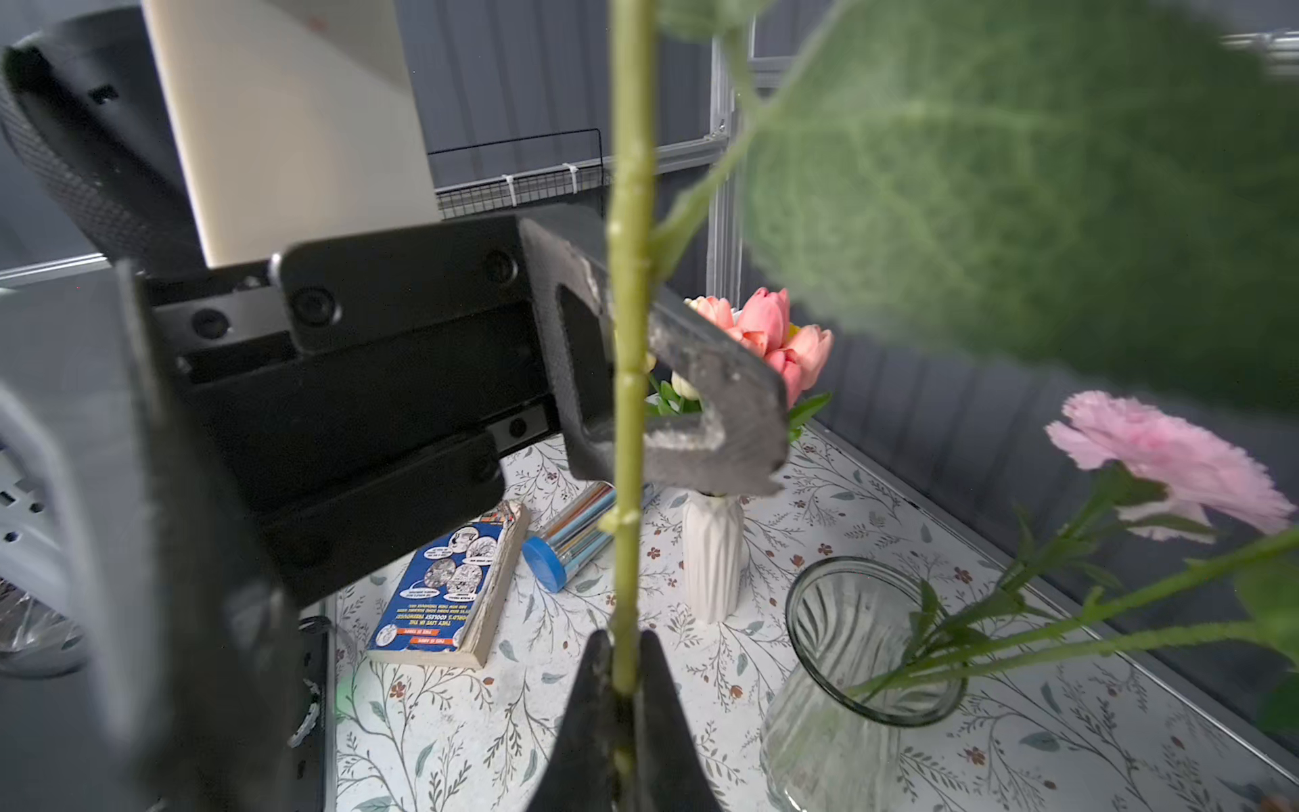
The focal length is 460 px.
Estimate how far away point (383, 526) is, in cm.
9.9
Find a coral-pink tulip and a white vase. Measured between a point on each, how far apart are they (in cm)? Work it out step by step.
Coral-pink tulip: at (814, 342), depth ≈ 31.7 cm
White vase: at (710, 514), depth ≈ 41.8 cm
Offset across the image ≈ 14.6 cm
Depth offset = 41.8 − 31.7 = 10.1 cm
Straight-line distance = √(offset across the image² + depth offset²) = √(14.6² + 10.1²) = 17.8 cm
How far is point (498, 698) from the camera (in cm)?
46.6
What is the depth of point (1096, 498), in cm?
20.9
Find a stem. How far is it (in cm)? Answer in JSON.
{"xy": [1170, 635], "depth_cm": 17.5}
